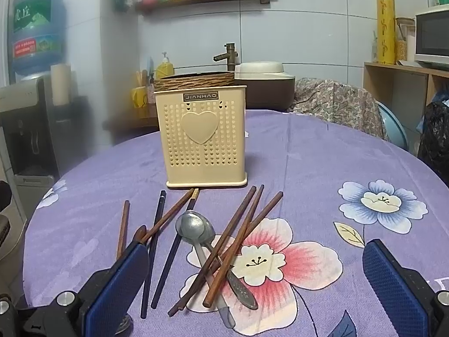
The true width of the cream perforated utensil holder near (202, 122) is 13.0 centimetres.
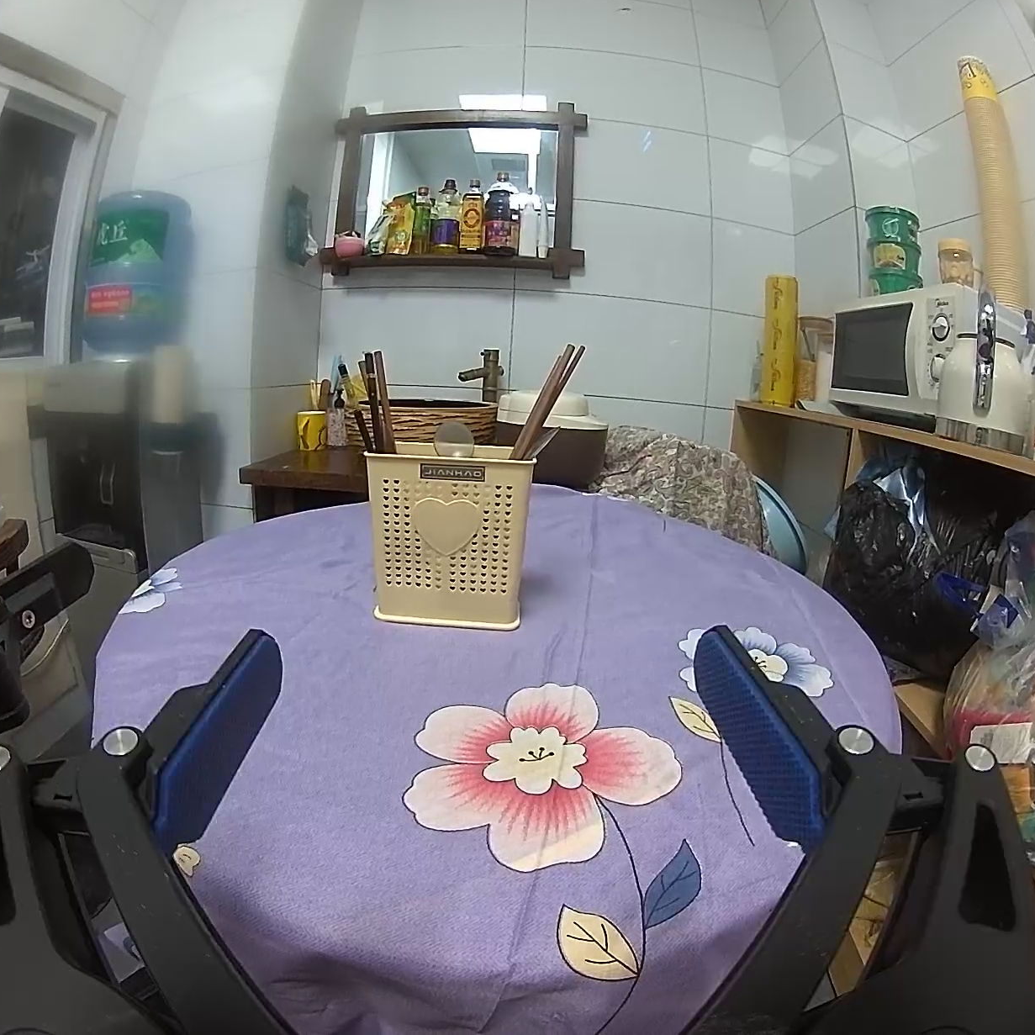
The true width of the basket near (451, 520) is 13.3 centimetres.
